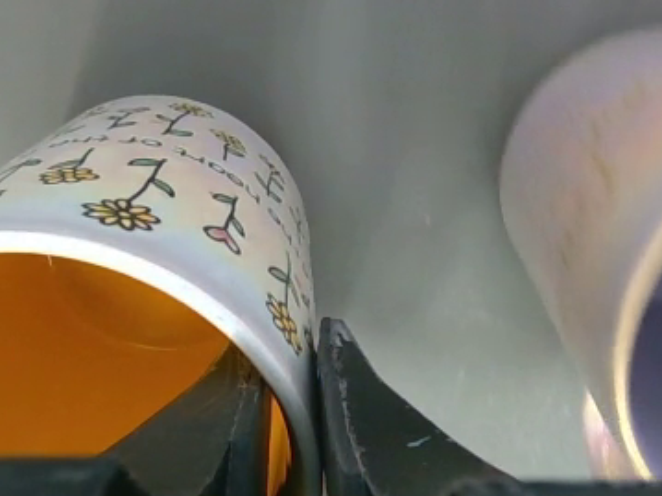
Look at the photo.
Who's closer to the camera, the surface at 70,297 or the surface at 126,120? The surface at 126,120.
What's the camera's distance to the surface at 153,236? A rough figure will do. 109 mm.
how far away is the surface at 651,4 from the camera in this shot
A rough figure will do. 200 mm.
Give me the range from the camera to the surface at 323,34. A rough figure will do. 208 mm.
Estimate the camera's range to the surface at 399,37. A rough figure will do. 207 mm.
